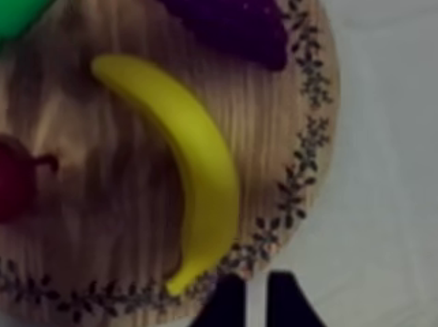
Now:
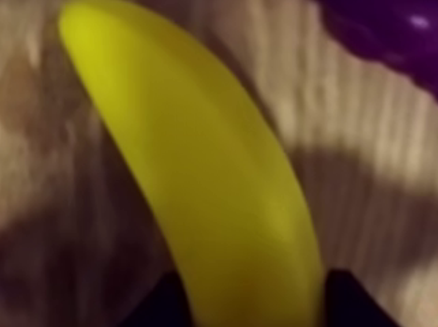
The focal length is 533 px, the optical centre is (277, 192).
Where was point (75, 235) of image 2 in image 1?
[98, 141]
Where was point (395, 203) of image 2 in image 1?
[245, 114]
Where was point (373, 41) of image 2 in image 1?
[214, 35]
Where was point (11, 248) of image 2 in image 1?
[67, 151]
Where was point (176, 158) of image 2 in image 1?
[144, 86]
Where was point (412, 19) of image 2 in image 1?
[224, 19]
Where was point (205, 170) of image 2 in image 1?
[155, 88]
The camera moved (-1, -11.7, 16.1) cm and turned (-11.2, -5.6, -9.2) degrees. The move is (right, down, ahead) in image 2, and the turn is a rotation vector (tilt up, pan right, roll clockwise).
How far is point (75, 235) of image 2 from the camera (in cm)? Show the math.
Same point in image 1: (98, 141)
Lens distortion: too large to triangulate
Estimated depth ≈ 14.0 cm
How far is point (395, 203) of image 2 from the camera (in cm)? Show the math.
Same point in image 1: (245, 114)
Lens distortion: small
Without the rotation = (245, 114) rotated by (11.2, 5.6, 9.2) degrees = (319, 3)
Parallax in y = 3 − 203 = -200 px
Pixels from centre = 3 − 192 = -189 px
Depth = (focal length × move down − pixels from centre × move ahead) / parallax = (533 × (-11.7) − (-189) × 16.1) / (-200) = (-6236.1 − (-3042.9)) / (-200) = -3193.2 / (-200) = 16.0 cm
